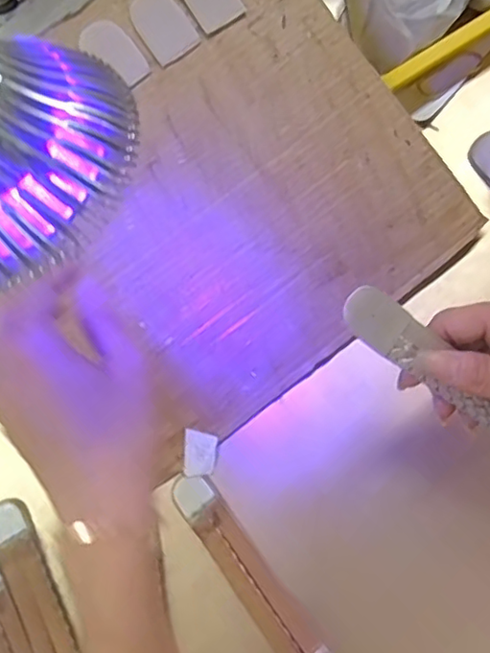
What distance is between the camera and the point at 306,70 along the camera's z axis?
0.40 m

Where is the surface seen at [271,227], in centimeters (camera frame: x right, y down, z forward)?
(1.8, -6.8, 40.5)

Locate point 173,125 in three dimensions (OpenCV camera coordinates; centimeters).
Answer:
(-4.8, -13.6, 39.8)

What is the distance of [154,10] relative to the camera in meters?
0.39

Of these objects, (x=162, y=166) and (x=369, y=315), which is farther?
(x=162, y=166)

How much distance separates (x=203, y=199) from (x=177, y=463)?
178 mm

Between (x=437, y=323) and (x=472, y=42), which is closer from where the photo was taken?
(x=437, y=323)

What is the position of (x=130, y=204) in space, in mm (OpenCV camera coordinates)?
(-77, -83, 406)

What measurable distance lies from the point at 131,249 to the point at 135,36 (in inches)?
5.62

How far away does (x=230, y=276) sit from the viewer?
407mm

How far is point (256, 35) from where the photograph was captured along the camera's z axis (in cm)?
39.5

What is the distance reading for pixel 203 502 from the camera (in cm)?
40.6

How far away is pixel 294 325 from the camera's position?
40.9cm

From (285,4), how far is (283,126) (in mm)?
84

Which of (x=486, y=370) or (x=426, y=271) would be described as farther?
(x=426, y=271)

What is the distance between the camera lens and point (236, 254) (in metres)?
0.41

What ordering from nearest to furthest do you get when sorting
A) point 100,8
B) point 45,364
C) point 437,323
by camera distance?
point 45,364, point 437,323, point 100,8

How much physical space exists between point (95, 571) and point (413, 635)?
0.26 metres

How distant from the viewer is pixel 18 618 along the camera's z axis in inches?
16.27

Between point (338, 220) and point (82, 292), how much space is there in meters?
0.18

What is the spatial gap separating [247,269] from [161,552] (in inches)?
7.54

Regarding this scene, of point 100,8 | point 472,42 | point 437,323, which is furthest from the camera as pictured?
point 472,42

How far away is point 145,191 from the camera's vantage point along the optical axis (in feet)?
1.32
